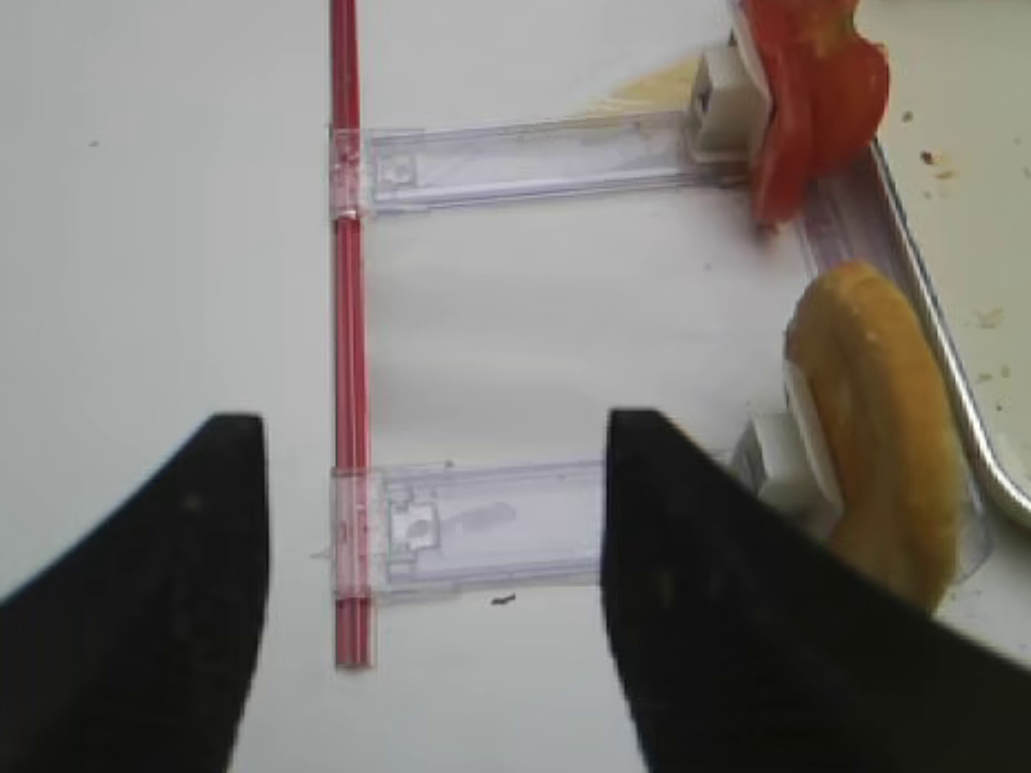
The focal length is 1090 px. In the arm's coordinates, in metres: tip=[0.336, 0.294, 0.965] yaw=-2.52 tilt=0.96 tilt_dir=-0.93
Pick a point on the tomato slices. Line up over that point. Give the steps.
Tomato slices: pixel (814, 92)
Where the gripper would land: (450, 770)
Error right in the picture ~ 0.123 m
Error up in the picture ~ 0.191 m
Picture right, in the arm's axes = (cos(yaw), sin(yaw)) = (cos(-2.52), sin(-2.52)) = (-0.813, -0.582)
Picture up, in the arm's axes = (-sin(yaw), cos(yaw)) = (0.582, -0.813)
Move = error right * picture right + error up * picture up = 0.123 * (-0.813, -0.582) + 0.191 * (0.582, -0.813) = (0.011, -0.227) m
Target = tip + move = (0.336, 0.294) + (0.011, -0.227) = (0.347, 0.067) m
Length of the move = sqrt(0.011**2 + (-0.227)**2) = 0.227 m
Lined up before the move (within 0.02 m)? 0.227 >= 0.02, so no
